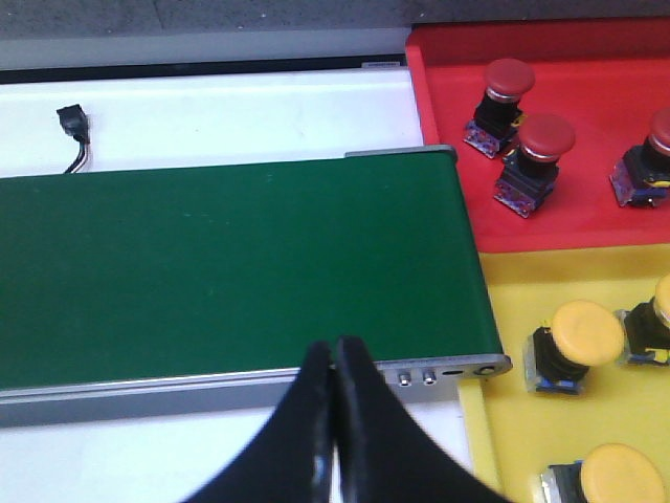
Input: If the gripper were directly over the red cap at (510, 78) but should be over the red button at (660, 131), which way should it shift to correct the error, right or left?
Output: right
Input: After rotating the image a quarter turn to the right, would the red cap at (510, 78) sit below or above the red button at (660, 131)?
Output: above
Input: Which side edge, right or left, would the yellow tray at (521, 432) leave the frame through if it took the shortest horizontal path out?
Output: right
